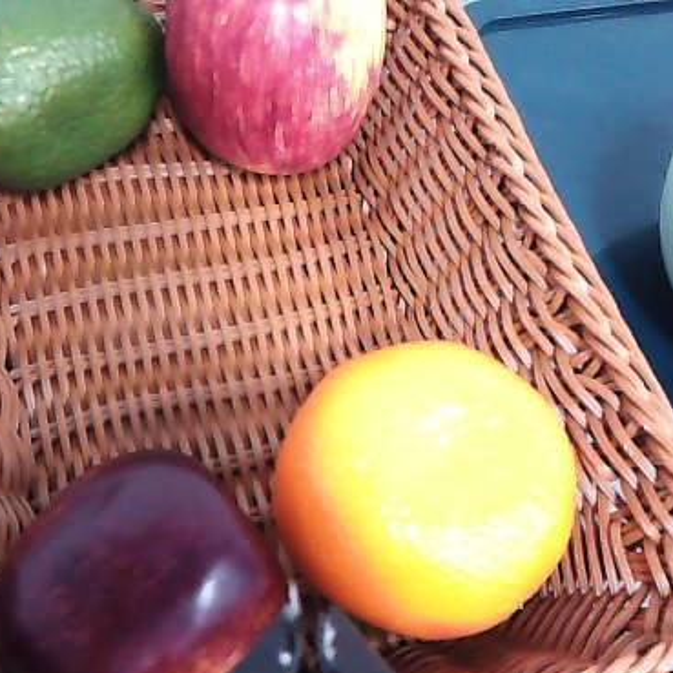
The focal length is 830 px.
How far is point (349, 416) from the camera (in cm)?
20.4
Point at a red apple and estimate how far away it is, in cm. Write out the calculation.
Position in the image: (270, 75)
Edge pixels: (170, 87), (376, 87)
Apparent size = 376 - 170 = 206 px
Actual size: about 6.6 cm
Depth = focal length * actual size / apparent size = 830 * 6.6 / 206 = 26.6 cm
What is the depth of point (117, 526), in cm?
17.9
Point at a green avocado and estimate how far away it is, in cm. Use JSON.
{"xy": [39, 82], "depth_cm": 24.2}
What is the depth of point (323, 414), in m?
0.207
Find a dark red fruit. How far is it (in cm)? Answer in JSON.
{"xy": [132, 593], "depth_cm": 17.4}
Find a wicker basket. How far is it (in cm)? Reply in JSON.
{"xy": [168, 274], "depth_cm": 27.7}
